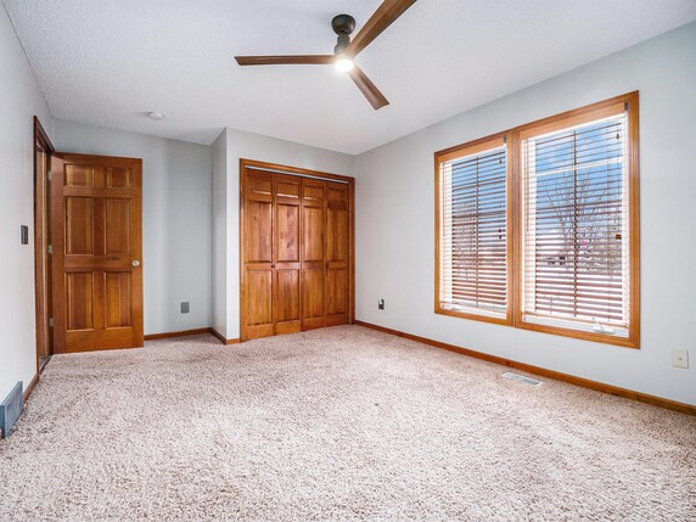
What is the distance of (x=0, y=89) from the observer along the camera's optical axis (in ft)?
6.52

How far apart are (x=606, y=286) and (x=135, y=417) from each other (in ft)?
11.4

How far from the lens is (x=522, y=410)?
235 centimetres

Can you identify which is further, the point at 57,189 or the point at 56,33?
the point at 57,189

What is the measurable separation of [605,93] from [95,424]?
4216 mm

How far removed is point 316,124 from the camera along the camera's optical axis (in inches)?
158

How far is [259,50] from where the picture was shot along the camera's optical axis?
8.34ft

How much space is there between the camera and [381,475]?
1626mm

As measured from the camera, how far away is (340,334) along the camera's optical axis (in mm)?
4592

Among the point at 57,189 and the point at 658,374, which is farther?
the point at 57,189

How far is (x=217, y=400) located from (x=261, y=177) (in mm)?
2810

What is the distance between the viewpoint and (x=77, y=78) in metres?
2.87

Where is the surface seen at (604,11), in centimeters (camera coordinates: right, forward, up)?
(158, 220, 154)

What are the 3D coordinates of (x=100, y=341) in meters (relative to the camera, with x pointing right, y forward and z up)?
(-2.68, 3.68, -0.87)

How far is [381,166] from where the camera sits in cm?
477

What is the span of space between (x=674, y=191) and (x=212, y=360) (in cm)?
394

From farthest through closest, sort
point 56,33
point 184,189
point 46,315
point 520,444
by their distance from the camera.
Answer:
1. point 184,189
2. point 46,315
3. point 56,33
4. point 520,444

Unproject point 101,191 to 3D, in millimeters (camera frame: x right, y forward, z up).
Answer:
(-2669, 3680, 749)

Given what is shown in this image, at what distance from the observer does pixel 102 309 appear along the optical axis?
3.70 m

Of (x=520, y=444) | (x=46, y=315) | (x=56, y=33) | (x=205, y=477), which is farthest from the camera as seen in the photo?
(x=46, y=315)

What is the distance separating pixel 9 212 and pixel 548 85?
13.5ft

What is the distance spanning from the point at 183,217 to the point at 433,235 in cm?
317

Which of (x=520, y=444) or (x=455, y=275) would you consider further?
(x=455, y=275)
